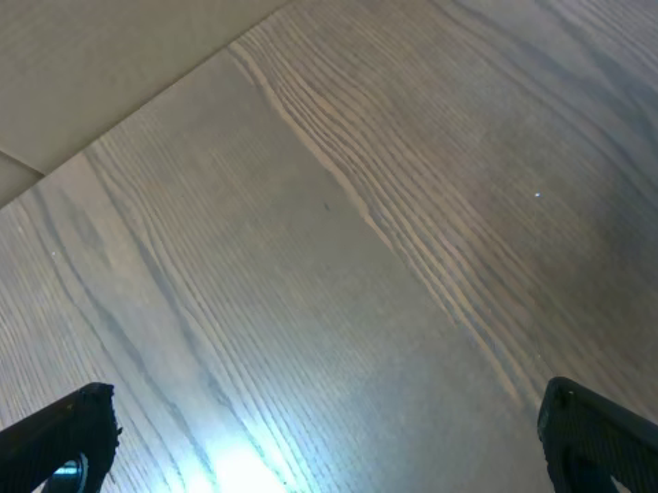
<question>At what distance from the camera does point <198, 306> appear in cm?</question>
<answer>40.5</answer>
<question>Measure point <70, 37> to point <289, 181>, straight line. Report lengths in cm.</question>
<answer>23.1</answer>
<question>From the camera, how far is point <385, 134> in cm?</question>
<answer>42.9</answer>
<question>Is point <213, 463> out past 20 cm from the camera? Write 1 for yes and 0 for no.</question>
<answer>1</answer>
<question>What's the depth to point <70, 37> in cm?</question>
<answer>38.5</answer>
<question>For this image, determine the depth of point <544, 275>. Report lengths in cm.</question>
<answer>37.3</answer>
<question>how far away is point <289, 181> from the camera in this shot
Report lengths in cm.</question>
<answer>42.8</answer>
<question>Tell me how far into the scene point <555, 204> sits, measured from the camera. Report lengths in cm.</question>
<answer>38.8</answer>
